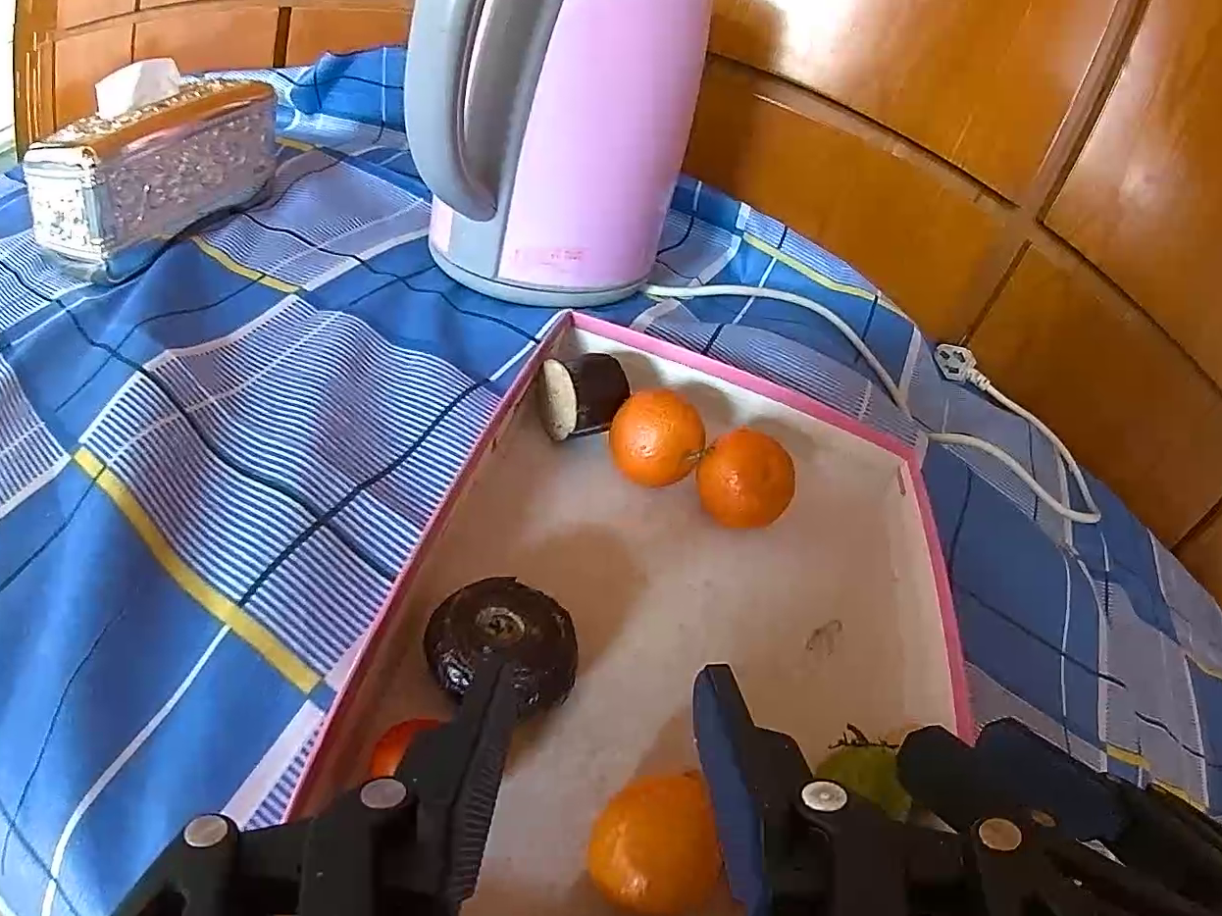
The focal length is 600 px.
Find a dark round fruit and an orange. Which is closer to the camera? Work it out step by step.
Dark round fruit: pixel (500, 637), depth: about 15.9 cm
Orange: pixel (650, 843), depth: about 12.8 cm
Comparison: 12.8 < 15.9
Answer: orange
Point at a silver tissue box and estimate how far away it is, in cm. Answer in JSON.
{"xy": [155, 177], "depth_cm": 25.0}
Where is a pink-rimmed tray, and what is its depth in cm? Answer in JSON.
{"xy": [449, 505], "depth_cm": 18.1}
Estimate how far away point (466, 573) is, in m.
0.191
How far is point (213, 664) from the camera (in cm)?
14.9
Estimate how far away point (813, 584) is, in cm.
23.6
